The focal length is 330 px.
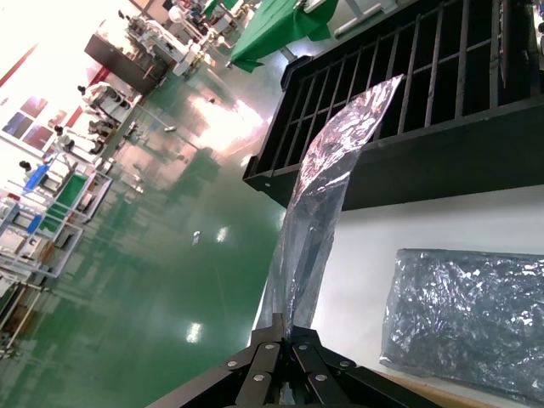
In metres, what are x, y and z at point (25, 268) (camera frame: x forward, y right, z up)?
(5.210, -3.865, -1.039)

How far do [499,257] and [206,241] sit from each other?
101.29 inches

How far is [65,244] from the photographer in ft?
18.78

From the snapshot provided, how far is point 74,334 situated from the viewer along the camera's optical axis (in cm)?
380.5

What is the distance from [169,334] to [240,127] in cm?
207.0

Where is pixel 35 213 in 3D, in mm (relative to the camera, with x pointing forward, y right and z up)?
(5299, -3764, -182)

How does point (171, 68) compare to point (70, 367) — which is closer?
point (70, 367)

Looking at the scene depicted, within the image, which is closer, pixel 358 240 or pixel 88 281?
pixel 358 240

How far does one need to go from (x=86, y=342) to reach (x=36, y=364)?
135.6cm

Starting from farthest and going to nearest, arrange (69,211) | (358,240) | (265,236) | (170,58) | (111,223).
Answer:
(170,58), (69,211), (111,223), (265,236), (358,240)

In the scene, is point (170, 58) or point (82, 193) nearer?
point (82, 193)

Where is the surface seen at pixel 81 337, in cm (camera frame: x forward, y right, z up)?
(361.0, -206.2, -148.2)

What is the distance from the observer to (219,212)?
9.613 feet

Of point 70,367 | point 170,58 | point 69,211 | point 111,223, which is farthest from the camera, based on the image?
point 170,58

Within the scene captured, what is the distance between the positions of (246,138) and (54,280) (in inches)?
181.04

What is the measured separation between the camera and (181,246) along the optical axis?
310.0cm

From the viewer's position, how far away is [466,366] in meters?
0.37

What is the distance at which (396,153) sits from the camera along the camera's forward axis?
45.2 centimetres

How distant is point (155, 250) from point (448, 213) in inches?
131.68

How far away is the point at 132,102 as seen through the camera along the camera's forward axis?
13.923ft

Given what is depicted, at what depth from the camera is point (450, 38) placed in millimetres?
534

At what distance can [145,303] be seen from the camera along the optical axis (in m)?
3.01

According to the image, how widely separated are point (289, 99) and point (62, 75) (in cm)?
755.7
